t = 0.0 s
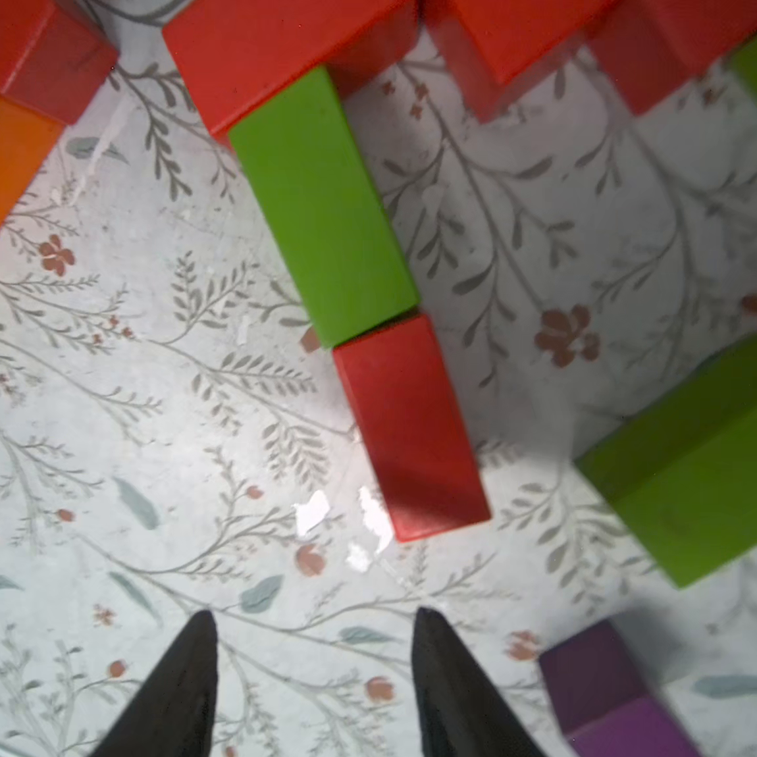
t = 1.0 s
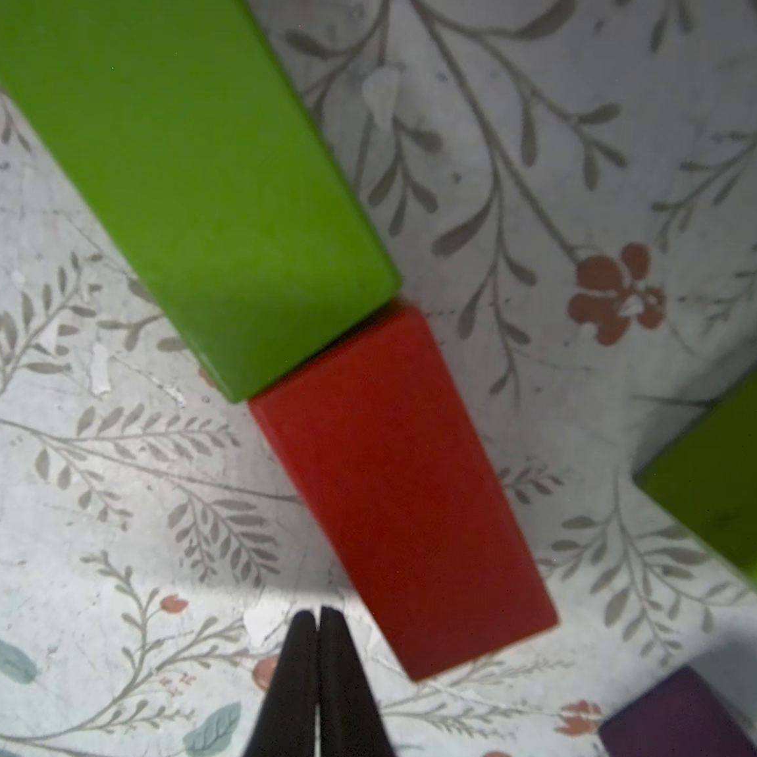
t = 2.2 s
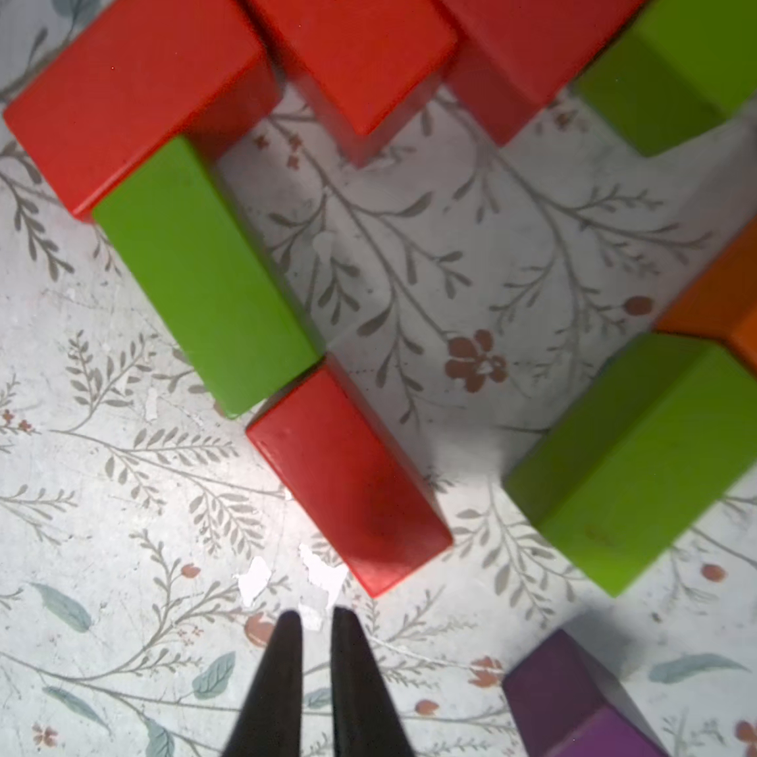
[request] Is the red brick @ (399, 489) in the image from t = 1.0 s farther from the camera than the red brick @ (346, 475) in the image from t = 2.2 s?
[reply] no
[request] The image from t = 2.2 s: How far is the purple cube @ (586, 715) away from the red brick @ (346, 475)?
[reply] about 96mm
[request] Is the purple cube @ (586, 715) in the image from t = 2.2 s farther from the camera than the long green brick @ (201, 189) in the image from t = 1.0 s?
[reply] yes
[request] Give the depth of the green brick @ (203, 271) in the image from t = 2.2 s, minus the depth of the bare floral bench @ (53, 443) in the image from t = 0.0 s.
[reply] -73mm
